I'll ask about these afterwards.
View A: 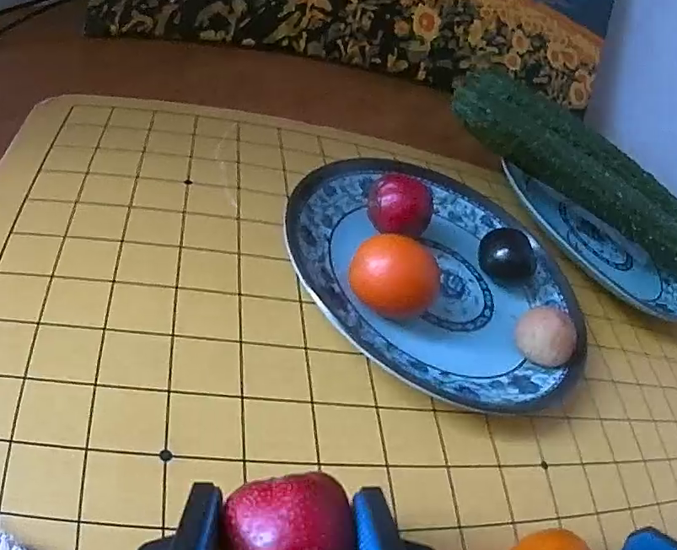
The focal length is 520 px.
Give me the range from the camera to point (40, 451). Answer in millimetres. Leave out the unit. 123
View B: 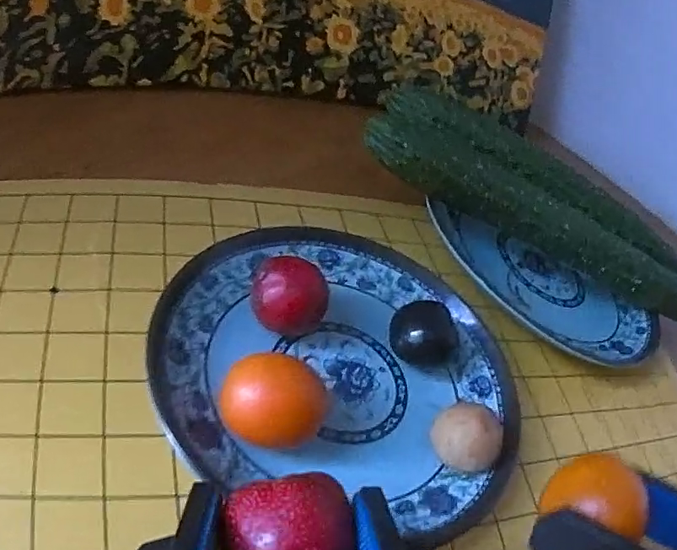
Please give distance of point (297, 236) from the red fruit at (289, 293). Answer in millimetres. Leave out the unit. 54
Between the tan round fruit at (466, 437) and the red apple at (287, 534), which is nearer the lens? red apple
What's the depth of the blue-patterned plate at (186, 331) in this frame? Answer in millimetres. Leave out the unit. 184
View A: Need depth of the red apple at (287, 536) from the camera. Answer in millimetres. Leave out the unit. 95
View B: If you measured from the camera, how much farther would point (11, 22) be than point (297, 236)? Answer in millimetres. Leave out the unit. 39
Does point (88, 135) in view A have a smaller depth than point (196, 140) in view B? yep
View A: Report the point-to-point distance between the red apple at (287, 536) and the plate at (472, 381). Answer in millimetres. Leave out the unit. 115
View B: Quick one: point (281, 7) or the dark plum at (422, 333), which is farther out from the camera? point (281, 7)
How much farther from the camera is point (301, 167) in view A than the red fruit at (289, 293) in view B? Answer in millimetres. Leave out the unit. 81
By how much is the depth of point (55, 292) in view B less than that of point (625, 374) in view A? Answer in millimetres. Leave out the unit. 57
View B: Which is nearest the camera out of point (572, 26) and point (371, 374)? point (371, 374)
